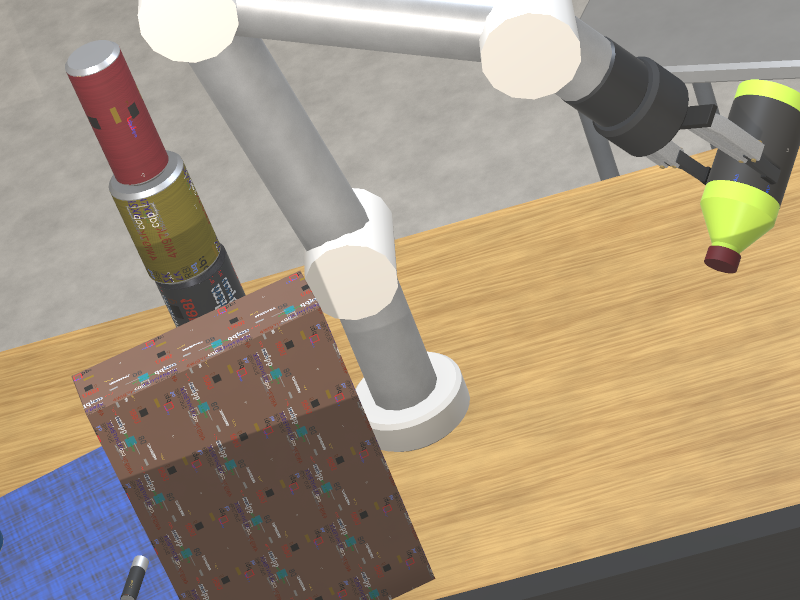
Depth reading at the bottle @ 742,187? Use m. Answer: 2.33 m
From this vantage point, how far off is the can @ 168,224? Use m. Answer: 2.48 m
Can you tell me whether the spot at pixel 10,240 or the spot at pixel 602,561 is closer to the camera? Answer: the spot at pixel 602,561
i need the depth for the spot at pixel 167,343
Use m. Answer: 2.16 m
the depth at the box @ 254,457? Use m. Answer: 2.19 m
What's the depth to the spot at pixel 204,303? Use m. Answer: 2.54 m
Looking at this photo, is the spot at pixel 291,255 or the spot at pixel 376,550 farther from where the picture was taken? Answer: the spot at pixel 291,255
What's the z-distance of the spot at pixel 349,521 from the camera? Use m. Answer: 2.26 m
